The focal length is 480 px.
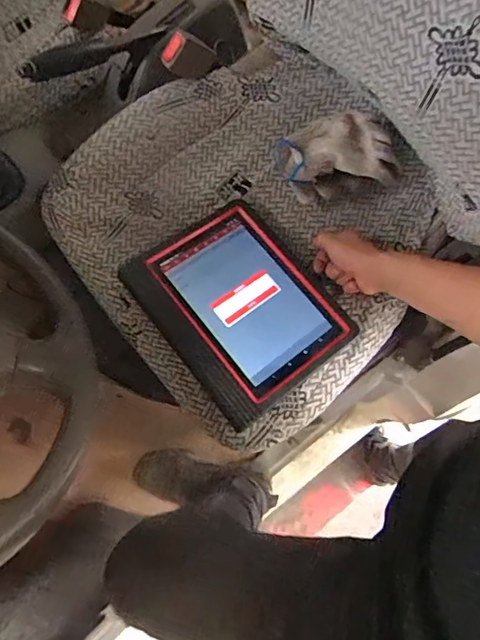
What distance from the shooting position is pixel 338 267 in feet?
2.113

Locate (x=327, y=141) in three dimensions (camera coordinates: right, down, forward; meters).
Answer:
(0.117, -0.239, 0.636)

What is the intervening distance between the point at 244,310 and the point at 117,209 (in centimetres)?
24.4

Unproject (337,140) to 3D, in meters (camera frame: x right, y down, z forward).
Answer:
(0.130, -0.240, 0.639)

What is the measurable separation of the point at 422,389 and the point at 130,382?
19.25 inches

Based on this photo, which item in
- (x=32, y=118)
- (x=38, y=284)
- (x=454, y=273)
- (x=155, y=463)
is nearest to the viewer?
(x=38, y=284)

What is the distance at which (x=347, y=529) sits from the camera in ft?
5.083

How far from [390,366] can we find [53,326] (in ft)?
1.776

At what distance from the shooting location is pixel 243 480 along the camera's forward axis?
0.845 metres

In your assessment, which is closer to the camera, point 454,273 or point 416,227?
point 454,273

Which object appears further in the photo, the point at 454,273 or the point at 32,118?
the point at 32,118

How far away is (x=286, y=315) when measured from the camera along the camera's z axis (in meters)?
0.645

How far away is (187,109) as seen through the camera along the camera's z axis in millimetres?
701

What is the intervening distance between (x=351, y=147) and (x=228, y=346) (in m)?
0.315

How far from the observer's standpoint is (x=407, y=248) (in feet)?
2.229

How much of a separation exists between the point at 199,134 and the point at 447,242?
389 mm

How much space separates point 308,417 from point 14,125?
0.614 metres

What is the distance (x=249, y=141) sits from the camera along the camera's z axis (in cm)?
72.1

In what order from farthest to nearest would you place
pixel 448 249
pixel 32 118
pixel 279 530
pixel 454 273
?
1. pixel 279 530
2. pixel 32 118
3. pixel 448 249
4. pixel 454 273

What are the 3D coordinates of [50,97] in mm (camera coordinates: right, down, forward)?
(-302, -355, 753)

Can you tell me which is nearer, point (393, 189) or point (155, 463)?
point (393, 189)

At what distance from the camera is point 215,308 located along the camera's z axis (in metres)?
0.631

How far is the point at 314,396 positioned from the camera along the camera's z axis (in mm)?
640
